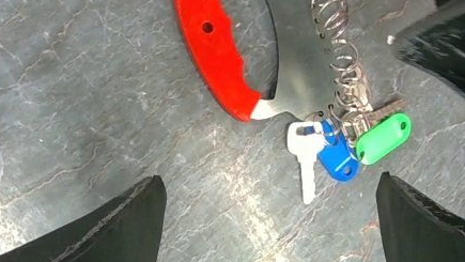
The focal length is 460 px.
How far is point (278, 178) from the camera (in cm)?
29.0
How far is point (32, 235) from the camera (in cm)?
23.6
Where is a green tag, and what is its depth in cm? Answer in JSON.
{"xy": [387, 135], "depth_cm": 31.7}
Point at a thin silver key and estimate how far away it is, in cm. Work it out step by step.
Position in the image: (305, 144)
Endpoints: (306, 122), (306, 203)
Size in the image = 203 - 122 = 81 px
Physical size ~ 5.2 cm
Depth = focal length * physical size / size in the image = 460 * 5.2 / 81 = 29.5 cm
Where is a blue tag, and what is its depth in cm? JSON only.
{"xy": [340, 162], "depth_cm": 30.4}
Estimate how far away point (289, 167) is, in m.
0.29
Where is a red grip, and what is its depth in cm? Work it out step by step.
Position in the image: (204, 22)
Endpoints: (183, 33), (228, 18)
Size in the image = sqrt((228 - 183)**2 + (33 - 18)**2) = 47 px
Physical size ~ 2.8 cm
Depth = focal length * physical size / size in the image = 460 * 2.8 / 47 = 27.4 cm
